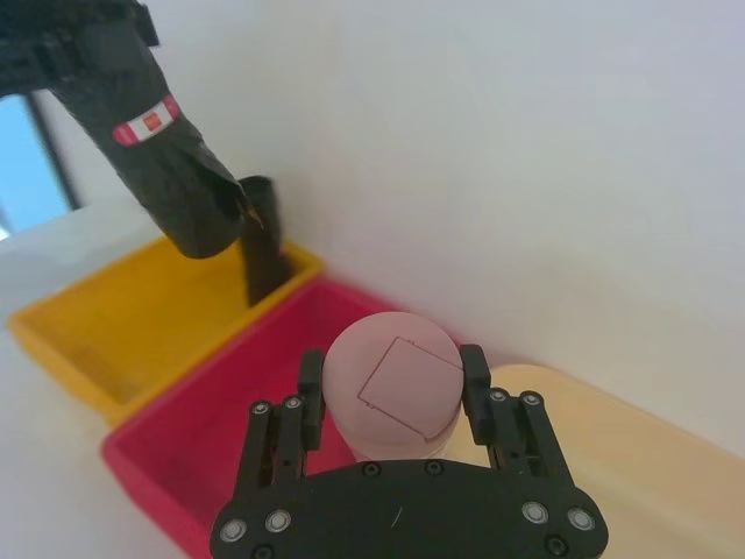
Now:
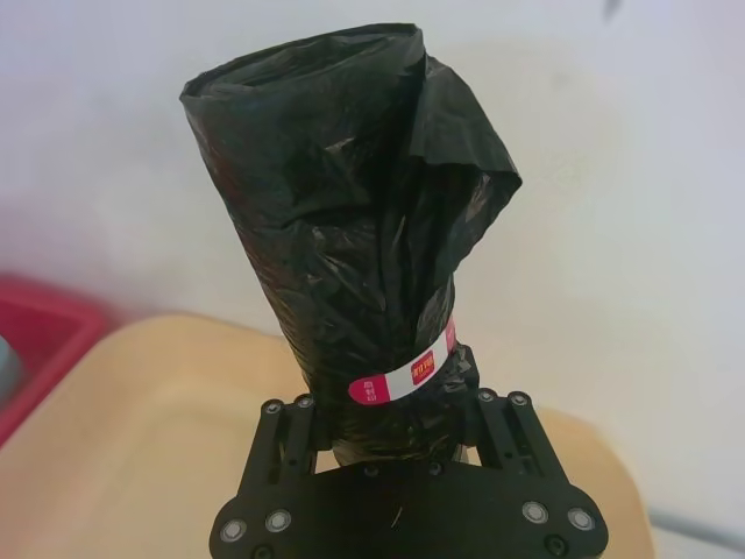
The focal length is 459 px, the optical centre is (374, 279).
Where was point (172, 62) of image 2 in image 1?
[649, 183]
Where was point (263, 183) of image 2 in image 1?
moved
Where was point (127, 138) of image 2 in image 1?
[562, 228]
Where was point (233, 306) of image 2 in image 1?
[586, 375]
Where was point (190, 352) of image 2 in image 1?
hidden
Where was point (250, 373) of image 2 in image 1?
[584, 437]
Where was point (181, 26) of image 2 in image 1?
[676, 160]
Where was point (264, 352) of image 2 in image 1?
[610, 423]
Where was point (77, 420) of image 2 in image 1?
[449, 441]
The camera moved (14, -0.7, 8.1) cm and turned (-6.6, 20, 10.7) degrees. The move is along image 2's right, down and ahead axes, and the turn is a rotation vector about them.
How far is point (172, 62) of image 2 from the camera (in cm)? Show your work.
Same point in image 1: (649, 183)
Lens distortion: small
Without the rotation = (649, 183) rotated by (6.6, -20, -10.7) degrees = (445, 110)
Shift in x = 445 − 172 = 273 px
Pixels from centre = 445 − 374 = 71 px
Depth = (focal length × move right − pixels from centre × move ahead) / shift = (459 × 14 − 71 × 8.1) / 273 = (6426 − 575.1) / 273 = 5850.9 / 273 = 21.4 cm
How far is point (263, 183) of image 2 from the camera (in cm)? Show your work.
Same point in image 1: it moved, so can't triangulate
Depth by eye ≈ 8.9 cm
